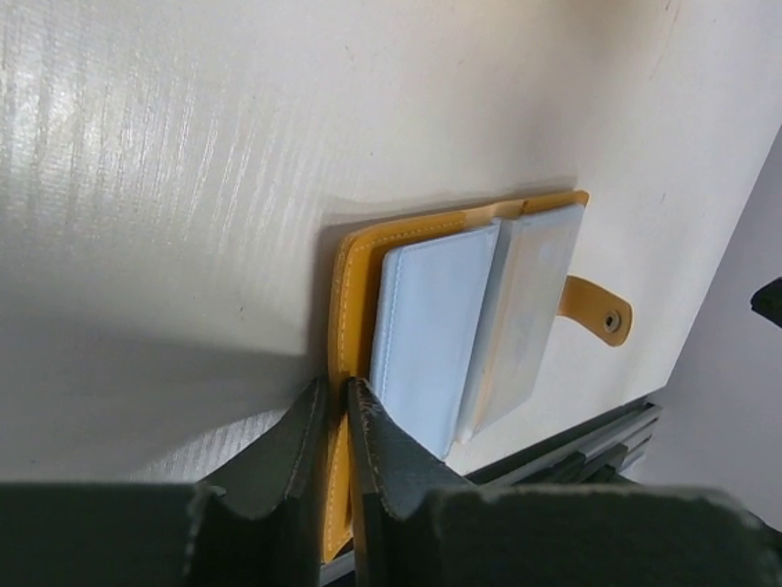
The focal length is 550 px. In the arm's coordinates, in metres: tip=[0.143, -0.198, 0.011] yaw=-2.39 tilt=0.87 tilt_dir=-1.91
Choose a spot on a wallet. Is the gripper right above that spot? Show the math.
Wallet: at (602, 312)
Spot straight below the gripper: (337, 386)
Gap right in the image ~ 0.153 m
Gap up in the image ~ -0.029 m, after correcting for the viewing angle (in raw pixels, the point is above the landing spot)
Image right, in the arm's axes = (cos(yaw), sin(yaw)) = (cos(-2.39), sin(-2.39)) = (-0.731, -0.683)
Image up, in the arm's axes = (-sin(yaw), cos(yaw)) = (0.683, -0.731)
Move = gap right * image right + gap up * image up = 0.153 * (-0.731, -0.683) + (-0.029) * (0.683, -0.731) = (-0.132, -0.083) m
Goal = tip + move = (0.143, -0.198) + (-0.132, -0.083) = (0.011, -0.281) m
Distance to move = sqrt((-0.132)**2 + (-0.083)**2) = 0.156 m
Lined up (within 0.02 m)? 0.156 >= 0.02, so no
